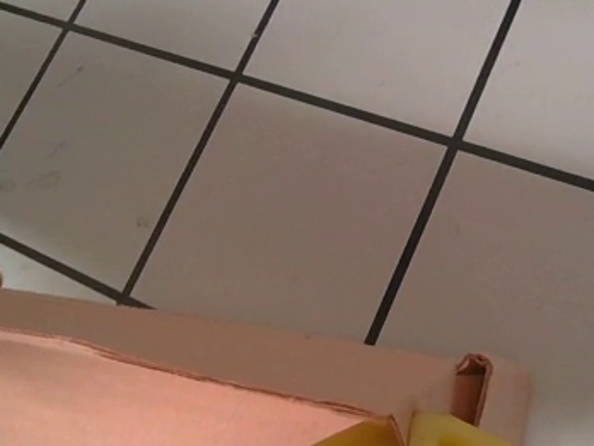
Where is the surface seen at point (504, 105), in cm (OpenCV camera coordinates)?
(7.5, -4.3, 23.6)

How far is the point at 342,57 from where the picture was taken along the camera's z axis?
0.269 metres

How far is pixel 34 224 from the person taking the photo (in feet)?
0.993

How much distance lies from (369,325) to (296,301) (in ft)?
0.096

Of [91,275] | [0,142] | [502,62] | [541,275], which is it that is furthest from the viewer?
[0,142]

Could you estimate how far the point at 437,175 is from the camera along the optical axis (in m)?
0.239

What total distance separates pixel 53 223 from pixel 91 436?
0.190 m

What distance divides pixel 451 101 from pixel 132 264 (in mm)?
140

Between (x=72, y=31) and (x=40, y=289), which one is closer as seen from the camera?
(x=40, y=289)

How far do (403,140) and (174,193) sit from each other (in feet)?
0.313

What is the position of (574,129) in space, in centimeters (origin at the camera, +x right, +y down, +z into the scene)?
(9.6, -3.3, 22.4)

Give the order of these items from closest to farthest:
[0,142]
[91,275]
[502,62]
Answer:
[502,62] → [91,275] → [0,142]

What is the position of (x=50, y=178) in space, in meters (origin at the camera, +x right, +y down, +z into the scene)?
(-0.105, -0.019, 0.307)

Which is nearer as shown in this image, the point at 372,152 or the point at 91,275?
the point at 372,152

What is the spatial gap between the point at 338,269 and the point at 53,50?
0.602 ft

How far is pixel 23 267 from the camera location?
298 mm

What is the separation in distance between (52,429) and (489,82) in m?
0.183

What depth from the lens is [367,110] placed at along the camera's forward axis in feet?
0.844

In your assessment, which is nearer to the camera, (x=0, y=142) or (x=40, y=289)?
(x=40, y=289)

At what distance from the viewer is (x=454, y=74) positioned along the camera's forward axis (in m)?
0.248

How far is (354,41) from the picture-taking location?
0.882 ft

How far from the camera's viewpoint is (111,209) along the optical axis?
0.949 feet

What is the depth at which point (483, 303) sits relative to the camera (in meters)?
0.219
